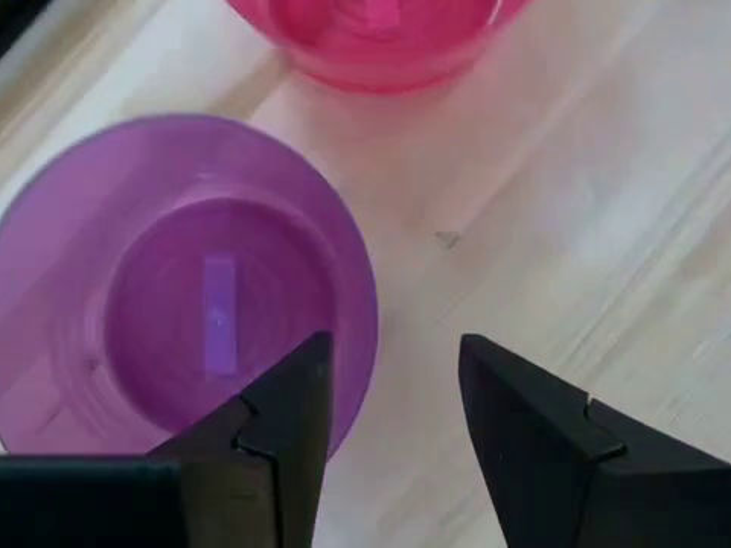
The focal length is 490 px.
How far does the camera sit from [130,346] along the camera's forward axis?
17.9 cm

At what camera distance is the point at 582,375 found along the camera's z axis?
0.175m

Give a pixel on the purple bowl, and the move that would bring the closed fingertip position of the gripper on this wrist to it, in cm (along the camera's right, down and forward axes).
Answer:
(171, 297), offset (-7.9, -1.2, 6.9)

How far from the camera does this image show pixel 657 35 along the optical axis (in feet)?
0.600

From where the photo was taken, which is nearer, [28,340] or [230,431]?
[230,431]

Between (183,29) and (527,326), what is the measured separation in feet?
0.583

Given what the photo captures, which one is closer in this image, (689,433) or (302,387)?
(302,387)

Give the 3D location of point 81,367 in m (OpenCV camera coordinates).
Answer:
(-0.101, 0.033, 0.171)

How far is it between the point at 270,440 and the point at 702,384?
0.170 meters

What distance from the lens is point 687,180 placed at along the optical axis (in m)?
0.177

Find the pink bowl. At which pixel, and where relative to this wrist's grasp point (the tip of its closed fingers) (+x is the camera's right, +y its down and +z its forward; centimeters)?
[367, 32], offset (-0.7, -11.3, 8.1)

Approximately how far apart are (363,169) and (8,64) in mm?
155

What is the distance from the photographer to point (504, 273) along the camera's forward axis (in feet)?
0.591

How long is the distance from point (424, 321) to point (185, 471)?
15.0cm

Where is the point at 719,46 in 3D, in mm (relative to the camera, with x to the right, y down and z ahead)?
(129, -83, 181)

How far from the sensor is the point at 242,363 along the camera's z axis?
17.9 centimetres

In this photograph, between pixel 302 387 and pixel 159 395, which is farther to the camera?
pixel 159 395

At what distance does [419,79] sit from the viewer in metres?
0.186

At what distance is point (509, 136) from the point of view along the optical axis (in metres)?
0.184
